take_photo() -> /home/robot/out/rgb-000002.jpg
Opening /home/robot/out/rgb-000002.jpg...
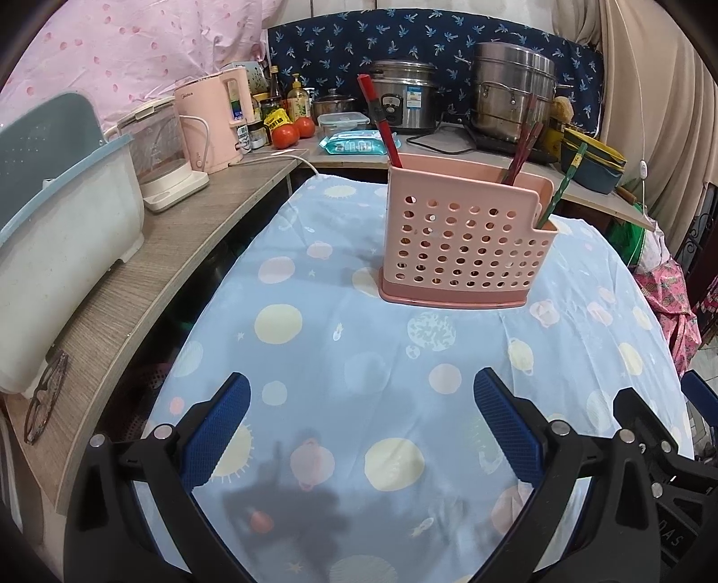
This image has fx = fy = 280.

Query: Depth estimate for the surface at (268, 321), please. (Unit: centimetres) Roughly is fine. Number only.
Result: 28
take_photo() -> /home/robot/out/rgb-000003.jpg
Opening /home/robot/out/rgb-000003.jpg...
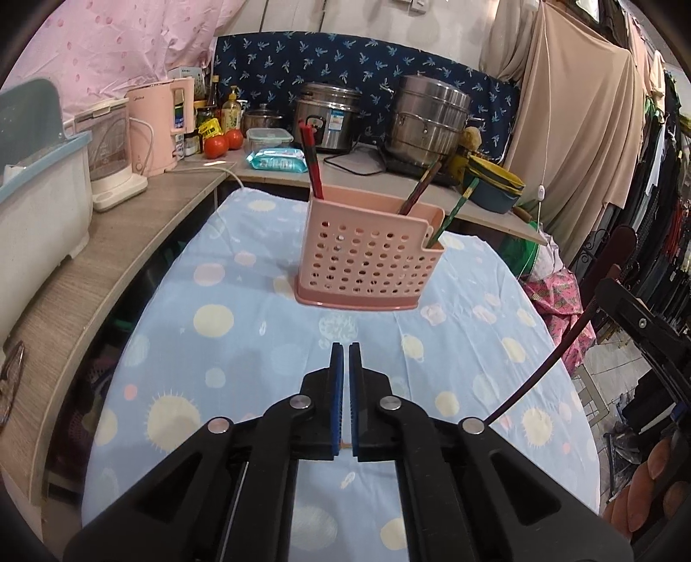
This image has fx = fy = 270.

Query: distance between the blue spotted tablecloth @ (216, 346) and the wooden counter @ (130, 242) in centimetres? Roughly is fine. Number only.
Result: 23
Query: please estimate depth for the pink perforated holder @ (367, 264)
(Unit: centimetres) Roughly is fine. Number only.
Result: 33
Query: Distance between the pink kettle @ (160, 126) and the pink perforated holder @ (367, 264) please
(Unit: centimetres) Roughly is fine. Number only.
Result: 60
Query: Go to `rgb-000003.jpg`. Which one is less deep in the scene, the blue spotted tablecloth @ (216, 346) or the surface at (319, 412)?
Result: surface at (319, 412)
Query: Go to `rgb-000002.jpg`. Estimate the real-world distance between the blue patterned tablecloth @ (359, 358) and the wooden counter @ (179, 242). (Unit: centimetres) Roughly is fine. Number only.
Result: 30
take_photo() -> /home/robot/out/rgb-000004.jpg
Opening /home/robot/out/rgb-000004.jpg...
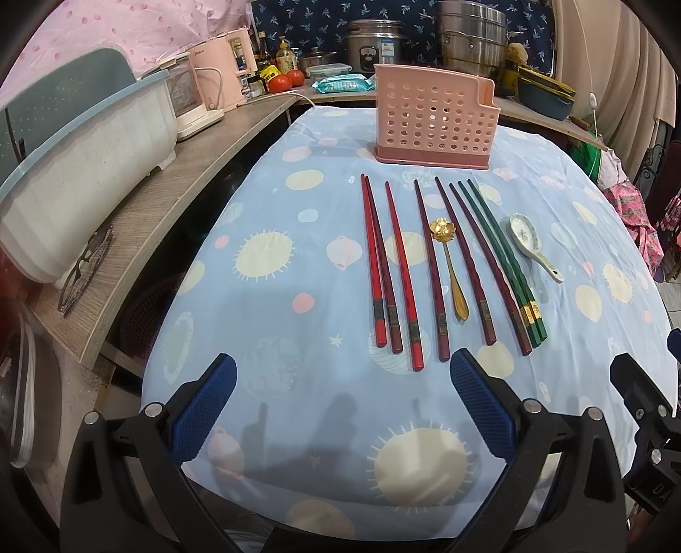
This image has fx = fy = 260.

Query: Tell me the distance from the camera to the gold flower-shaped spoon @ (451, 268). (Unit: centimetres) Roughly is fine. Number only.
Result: 23
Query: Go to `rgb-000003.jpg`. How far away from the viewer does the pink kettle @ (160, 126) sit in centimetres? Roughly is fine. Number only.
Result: 44
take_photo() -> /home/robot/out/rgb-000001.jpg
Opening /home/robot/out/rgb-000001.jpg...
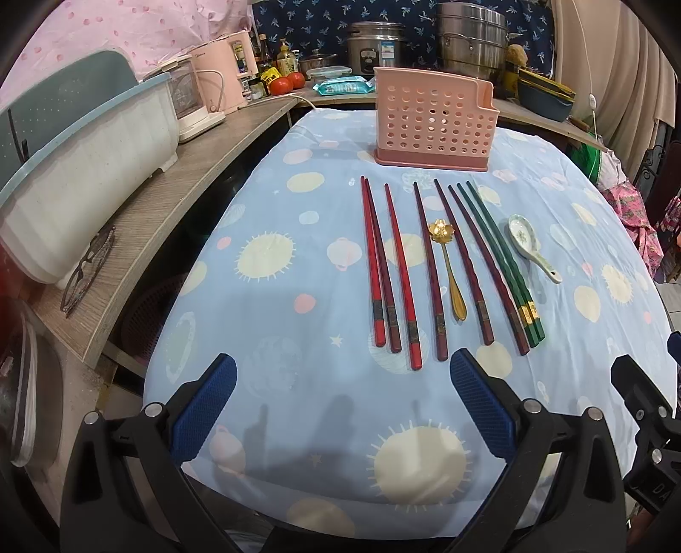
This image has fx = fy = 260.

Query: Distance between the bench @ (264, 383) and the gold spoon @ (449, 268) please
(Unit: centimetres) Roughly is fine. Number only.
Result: 19
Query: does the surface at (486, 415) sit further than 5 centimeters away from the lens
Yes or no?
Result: Yes
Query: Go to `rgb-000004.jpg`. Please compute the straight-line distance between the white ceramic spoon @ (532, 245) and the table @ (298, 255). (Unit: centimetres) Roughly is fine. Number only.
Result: 26
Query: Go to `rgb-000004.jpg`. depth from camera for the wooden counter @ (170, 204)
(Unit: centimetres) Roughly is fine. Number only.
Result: 27
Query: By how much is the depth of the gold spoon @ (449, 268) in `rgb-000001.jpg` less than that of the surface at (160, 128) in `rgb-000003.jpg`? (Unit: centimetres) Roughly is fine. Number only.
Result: 20
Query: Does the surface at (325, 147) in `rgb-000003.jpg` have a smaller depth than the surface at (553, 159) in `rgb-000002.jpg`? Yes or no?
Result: No
